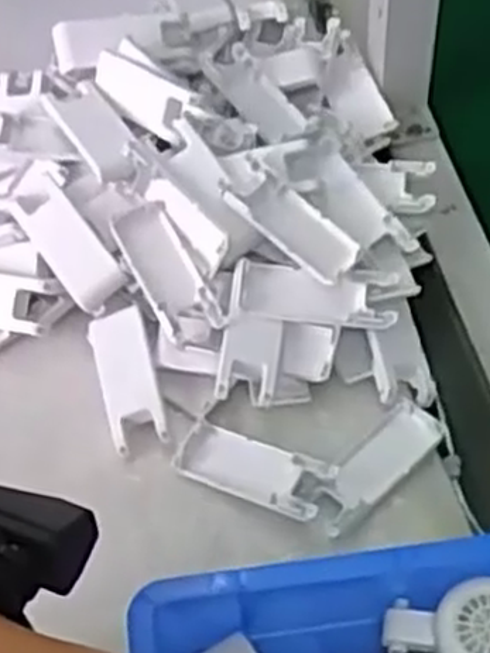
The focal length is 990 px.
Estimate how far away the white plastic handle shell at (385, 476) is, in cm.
62.8
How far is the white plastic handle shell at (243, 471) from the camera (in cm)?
62.5
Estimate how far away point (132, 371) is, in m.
0.648
